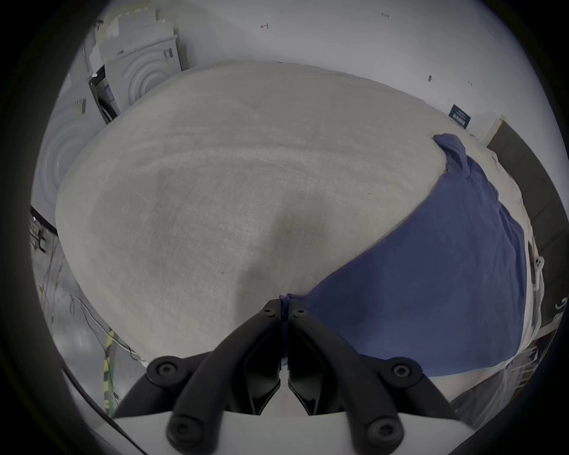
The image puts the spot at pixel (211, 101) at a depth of 27.9 cm.
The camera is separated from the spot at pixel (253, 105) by 25.8 cm.
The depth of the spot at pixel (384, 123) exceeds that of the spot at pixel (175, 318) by 15.1 cm.
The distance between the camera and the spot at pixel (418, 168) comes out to 20.2 cm.
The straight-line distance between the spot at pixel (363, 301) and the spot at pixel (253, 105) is 34.6 cm.
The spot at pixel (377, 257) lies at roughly 13.9 cm from the camera.
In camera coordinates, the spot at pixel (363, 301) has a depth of 12.5 cm.
